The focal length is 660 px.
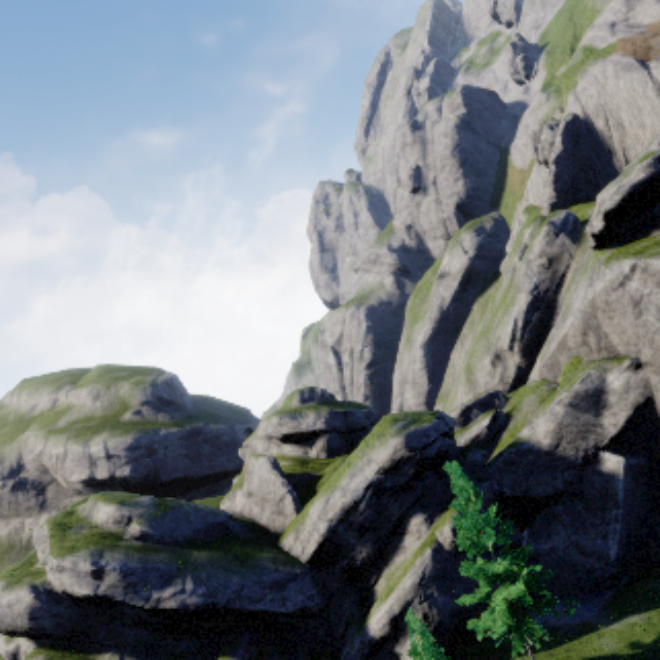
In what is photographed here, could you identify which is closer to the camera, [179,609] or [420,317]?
[179,609]

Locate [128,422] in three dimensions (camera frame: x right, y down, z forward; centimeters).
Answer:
(-1925, 846, 6456)

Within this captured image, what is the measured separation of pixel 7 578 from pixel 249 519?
1427cm

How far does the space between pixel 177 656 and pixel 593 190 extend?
53947 mm

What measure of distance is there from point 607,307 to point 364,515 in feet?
65.3

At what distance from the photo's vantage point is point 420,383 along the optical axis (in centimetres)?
7328

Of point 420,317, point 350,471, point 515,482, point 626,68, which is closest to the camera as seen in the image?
point 350,471

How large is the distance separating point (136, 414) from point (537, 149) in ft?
165

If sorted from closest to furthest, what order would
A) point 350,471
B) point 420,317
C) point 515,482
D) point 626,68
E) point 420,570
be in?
point 420,570
point 350,471
point 515,482
point 626,68
point 420,317

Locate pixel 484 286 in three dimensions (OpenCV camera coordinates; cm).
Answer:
(1776, -532, 7531)

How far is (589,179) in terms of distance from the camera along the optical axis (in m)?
64.9

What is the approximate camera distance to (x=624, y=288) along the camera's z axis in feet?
131

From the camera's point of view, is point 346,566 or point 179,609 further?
point 346,566

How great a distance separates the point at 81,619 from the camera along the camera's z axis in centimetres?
3849

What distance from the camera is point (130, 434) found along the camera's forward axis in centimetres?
6180

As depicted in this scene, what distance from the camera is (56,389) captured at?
2868 inches

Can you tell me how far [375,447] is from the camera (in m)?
38.8

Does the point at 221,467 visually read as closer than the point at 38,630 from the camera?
No

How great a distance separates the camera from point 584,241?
186ft

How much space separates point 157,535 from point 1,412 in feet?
157

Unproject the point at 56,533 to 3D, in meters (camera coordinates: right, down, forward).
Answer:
(-15.77, 11.47, 39.72)

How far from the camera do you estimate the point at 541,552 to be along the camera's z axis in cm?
4232

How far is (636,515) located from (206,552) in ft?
85.7
